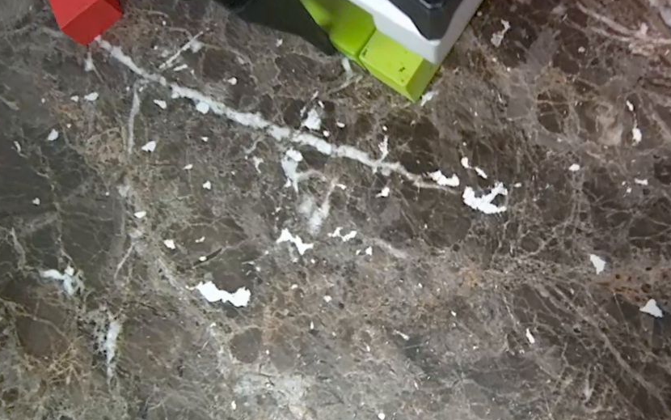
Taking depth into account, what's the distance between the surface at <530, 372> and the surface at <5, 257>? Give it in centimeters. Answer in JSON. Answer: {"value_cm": 30}
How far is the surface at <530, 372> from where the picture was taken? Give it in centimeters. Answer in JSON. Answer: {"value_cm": 21}
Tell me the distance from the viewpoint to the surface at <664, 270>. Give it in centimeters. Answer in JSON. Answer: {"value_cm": 19}
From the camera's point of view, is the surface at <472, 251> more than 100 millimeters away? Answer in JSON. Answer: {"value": true}
